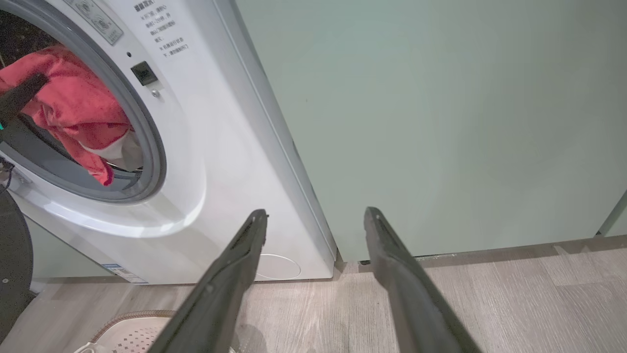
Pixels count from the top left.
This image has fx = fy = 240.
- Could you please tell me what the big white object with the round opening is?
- A washing machine.
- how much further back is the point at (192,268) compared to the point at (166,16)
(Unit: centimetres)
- By about 34.1 centimeters.
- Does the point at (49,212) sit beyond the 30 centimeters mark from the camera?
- yes
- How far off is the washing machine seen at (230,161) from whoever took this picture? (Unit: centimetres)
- I'd estimate 31.0 centimeters.
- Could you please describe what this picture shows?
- A white front-loading washing machine with red fabric hanging out of its opening stands beside a pale green panel on a wood-look floor, with two dark gripper fingers in the foreground.
